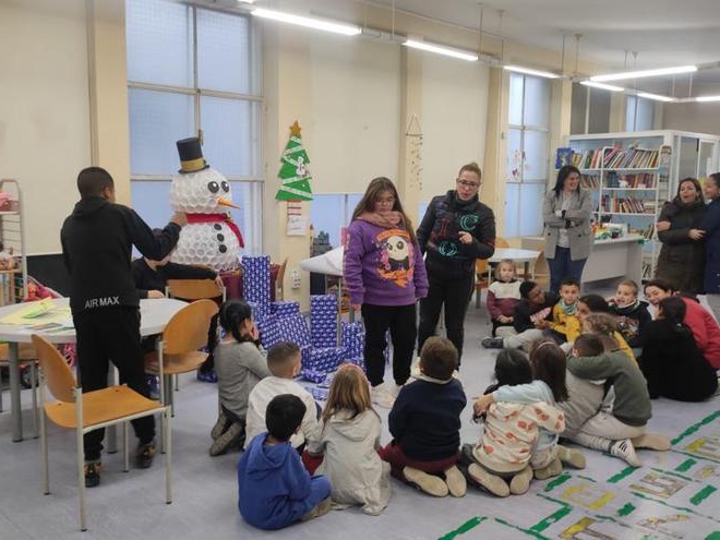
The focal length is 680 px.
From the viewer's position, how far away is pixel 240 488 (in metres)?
2.76

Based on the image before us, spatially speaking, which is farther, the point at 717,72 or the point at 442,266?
the point at 717,72

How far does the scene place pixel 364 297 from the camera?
3.98 m

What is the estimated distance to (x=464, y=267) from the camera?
4392 mm

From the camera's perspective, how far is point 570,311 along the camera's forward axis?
5315mm

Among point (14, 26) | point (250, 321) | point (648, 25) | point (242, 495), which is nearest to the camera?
point (242, 495)

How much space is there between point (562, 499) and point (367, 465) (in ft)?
3.00

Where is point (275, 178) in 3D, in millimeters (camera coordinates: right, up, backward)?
(-877, 948, -7022)

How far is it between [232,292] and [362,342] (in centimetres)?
112

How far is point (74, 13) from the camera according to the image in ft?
17.5

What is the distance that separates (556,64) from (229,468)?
9.16m

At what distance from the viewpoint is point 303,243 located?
733 cm

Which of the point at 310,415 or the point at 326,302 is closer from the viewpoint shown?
the point at 310,415

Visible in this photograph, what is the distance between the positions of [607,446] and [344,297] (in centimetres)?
346

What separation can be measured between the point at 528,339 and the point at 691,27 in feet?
18.8

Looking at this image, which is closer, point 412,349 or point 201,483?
point 201,483

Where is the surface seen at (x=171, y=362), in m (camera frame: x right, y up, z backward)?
(-0.98, -0.48, -3.48)

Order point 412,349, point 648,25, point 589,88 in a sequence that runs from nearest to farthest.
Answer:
point 412,349 → point 648,25 → point 589,88

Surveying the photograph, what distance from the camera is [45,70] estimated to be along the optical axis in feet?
17.0

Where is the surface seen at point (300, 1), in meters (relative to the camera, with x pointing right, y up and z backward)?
(-0.62, 2.77, -7.03)

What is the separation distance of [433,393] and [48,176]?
3808mm

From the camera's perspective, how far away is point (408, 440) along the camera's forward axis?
123 inches

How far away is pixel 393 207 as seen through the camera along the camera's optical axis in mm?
3992
